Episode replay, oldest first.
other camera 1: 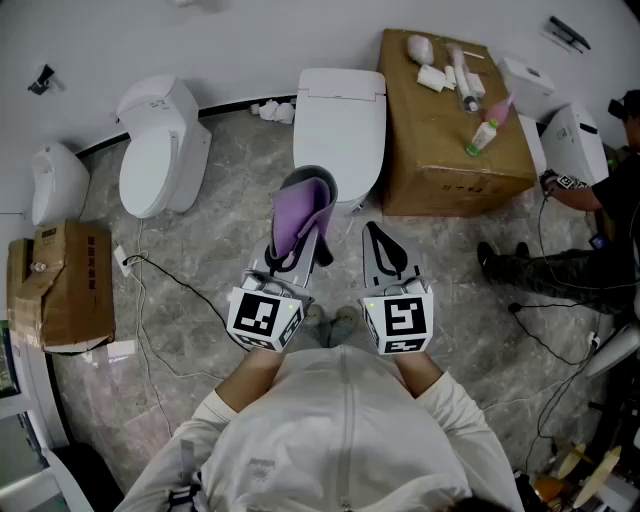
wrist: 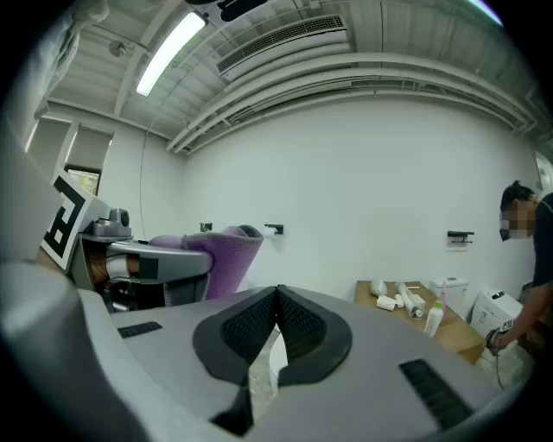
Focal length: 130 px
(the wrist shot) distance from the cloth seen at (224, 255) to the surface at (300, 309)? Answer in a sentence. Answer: Between the cloth seen at (224, 255) and the surface at (300, 309), the distance is 10.8cm.
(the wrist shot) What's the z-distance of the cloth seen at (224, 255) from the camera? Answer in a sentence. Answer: The range from the camera to the cloth seen at (224, 255) is 14.8cm.
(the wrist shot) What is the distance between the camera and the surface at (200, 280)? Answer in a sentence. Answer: The distance from the camera to the surface at (200, 280) is 13.3cm.
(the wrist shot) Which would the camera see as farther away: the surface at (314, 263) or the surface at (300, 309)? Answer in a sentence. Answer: From the camera's viewpoint, the farther of the surface at (314, 263) and the surface at (300, 309) is the surface at (314, 263).
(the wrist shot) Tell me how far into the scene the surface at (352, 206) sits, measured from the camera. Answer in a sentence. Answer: In camera coordinates, the surface at (352, 206) has a depth of 101.2cm.
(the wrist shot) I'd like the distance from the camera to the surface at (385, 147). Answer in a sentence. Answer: The distance between the lens and the surface at (385, 147) is 87.6cm.
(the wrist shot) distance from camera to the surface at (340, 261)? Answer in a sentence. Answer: Looking through the camera, the surface at (340, 261) is about 102.9cm away.
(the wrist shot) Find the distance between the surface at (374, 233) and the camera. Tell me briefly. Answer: The depth of the surface at (374, 233) is 92.0cm.
